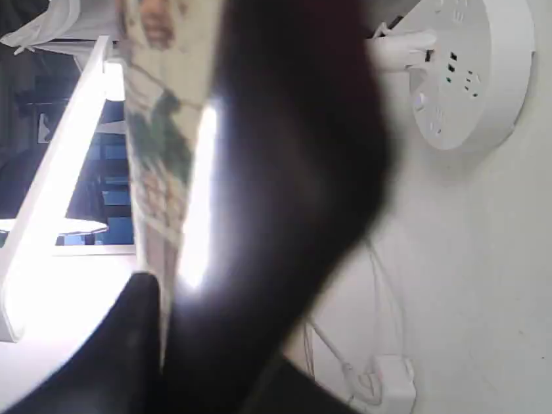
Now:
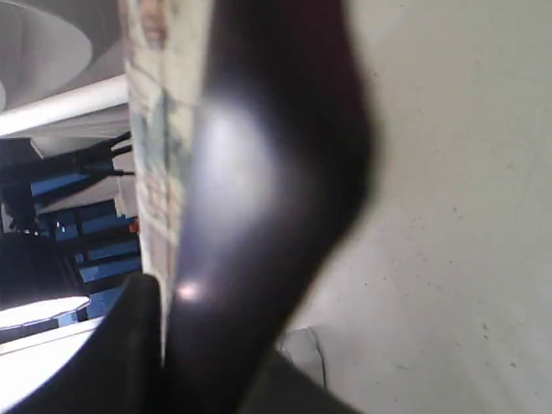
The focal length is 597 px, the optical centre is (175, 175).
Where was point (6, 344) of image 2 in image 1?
hidden
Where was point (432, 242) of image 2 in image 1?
out of view
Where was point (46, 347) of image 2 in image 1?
[56, 262]
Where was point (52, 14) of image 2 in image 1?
out of view
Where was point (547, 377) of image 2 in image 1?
out of view
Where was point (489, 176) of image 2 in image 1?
out of view
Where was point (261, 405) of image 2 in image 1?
on the gripper
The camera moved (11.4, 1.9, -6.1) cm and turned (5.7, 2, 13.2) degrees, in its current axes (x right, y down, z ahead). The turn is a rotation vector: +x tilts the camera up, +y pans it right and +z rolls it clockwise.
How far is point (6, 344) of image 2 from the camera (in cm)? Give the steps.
Same point in image 1: hidden, so can't triangulate
Depth by eye: about 410.5 cm
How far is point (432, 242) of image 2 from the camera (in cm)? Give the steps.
Same point in image 1: out of view, so can't triangulate
Depth by eye: about 36.7 cm
